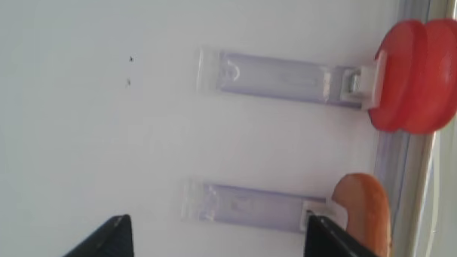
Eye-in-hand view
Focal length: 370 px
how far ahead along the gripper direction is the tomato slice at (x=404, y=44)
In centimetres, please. 16.1 centimetres
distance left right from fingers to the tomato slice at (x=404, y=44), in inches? Right 5.1 inches
